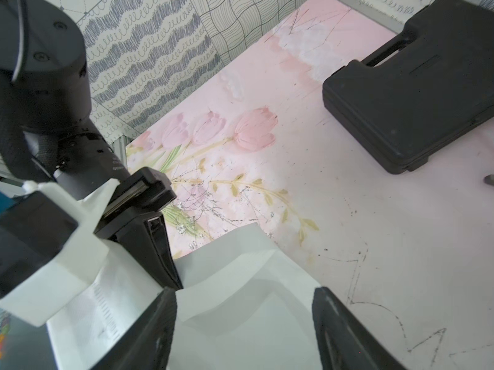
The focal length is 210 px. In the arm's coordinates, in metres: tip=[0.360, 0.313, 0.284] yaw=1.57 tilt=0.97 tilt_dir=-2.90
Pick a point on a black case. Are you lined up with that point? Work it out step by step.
Black case: at (464, 67)
Spot straight below the gripper: (300, 294)
Gap right in the picture ~ 0.258 m
Gap up in the picture ~ 0.259 m
Picture right, in the arm's axes = (cos(yaw), sin(yaw)) = (cos(1.57), sin(1.57)) = (0.001, 1.000)
Picture up, in the arm's axes = (-sin(yaw), cos(yaw)) = (-1.000, 0.001)
Move = gap right * picture right + gap up * picture up = 0.258 * (0.001, 1.000) + 0.259 * (-1.000, 0.001) = (-0.259, 0.258) m
Target = tip + move = (0.360, 0.313) + (-0.259, 0.258) = (0.101, 0.571) m
Distance to move = sqrt((-0.259)**2 + 0.258**2) = 0.366 m
Lined up (within 0.02 m)? 0.366 >= 0.02, so no
